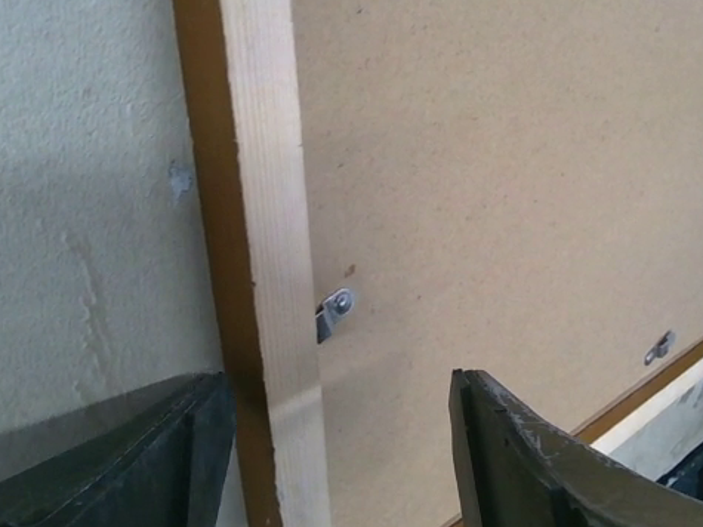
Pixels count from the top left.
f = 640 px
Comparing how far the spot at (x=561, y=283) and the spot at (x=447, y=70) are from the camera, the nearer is the spot at (x=447, y=70).
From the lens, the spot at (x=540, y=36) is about 7 in away.
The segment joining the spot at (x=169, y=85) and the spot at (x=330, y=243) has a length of 2 in.
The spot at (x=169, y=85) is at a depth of 5 in.
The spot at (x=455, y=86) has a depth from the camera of 6 in.
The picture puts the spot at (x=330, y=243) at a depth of 6 in.
